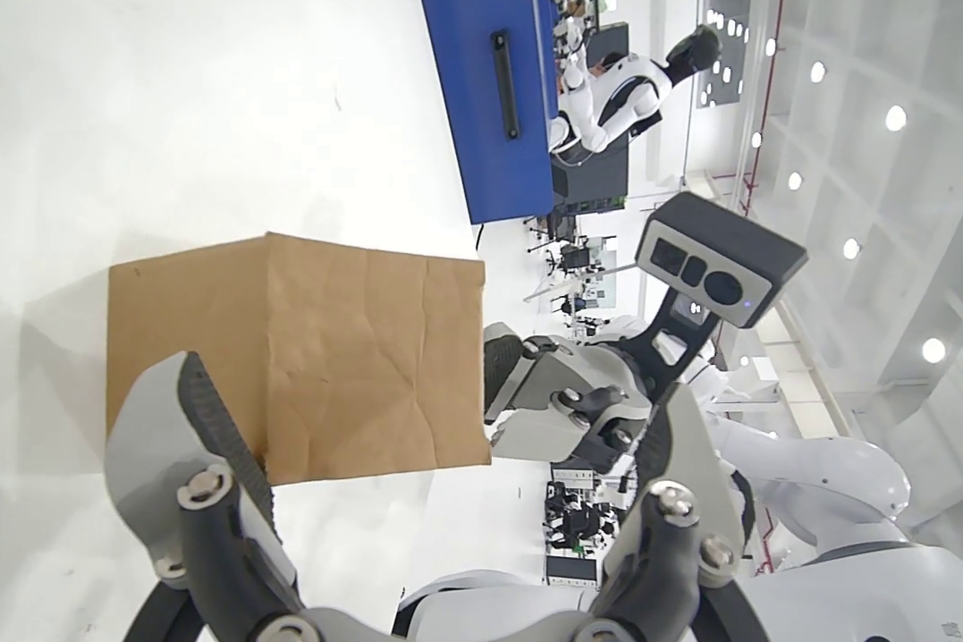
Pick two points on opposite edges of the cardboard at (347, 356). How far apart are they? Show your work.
True size: about 14.2 cm
Endpoints: (107, 365), (481, 352)
Size in the image = sqrt((481 - 107)^2 + (365 - 352)^2) = 374 px
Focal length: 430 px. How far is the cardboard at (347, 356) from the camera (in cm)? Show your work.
Depth = focal length * true size / size in the image = 430 * 14.2 / 374 = 16.3 cm
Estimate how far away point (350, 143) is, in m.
0.336
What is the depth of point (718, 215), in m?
0.197
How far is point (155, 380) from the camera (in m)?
0.087
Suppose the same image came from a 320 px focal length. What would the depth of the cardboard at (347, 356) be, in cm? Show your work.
Depth = focal length * true size / size in the image = 320 * 14.2 / 374 = 12.1 cm
